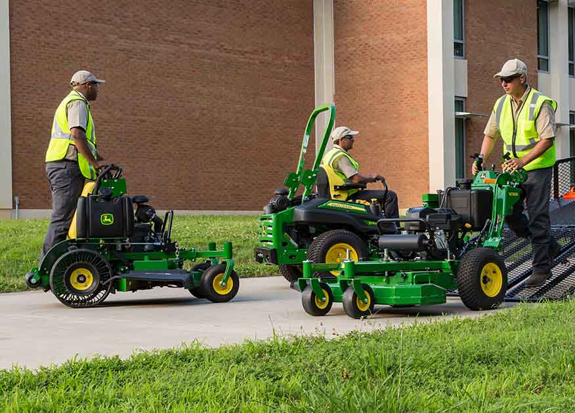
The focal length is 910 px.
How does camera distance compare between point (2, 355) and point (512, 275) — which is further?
point (512, 275)

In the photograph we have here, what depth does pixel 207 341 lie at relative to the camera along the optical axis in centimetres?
611

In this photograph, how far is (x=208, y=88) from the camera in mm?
26844

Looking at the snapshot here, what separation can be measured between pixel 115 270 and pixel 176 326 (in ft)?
6.66

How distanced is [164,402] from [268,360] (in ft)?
3.45

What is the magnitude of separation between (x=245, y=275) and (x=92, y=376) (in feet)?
26.6

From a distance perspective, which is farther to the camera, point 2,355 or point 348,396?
point 2,355

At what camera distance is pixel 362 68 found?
2850 cm

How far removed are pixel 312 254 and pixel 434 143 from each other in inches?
716

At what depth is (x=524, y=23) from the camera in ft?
98.9

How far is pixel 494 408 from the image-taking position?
3740 millimetres

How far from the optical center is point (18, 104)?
23188 millimetres

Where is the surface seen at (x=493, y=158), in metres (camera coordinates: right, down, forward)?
(6.50, -1.52, 28.72)

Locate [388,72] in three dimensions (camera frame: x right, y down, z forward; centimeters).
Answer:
(308, -410, 2786)

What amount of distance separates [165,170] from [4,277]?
1446cm

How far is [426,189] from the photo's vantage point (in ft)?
90.0

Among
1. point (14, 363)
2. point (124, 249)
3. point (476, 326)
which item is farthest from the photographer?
point (124, 249)

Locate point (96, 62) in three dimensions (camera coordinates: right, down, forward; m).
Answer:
(-5.15, -3.87, 24.55)

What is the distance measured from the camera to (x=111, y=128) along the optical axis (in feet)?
81.5

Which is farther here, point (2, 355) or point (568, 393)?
point (2, 355)

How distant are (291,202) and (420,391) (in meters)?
6.41

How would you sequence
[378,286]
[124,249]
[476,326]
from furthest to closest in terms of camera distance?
[124,249], [378,286], [476,326]

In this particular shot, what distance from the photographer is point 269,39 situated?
28281mm
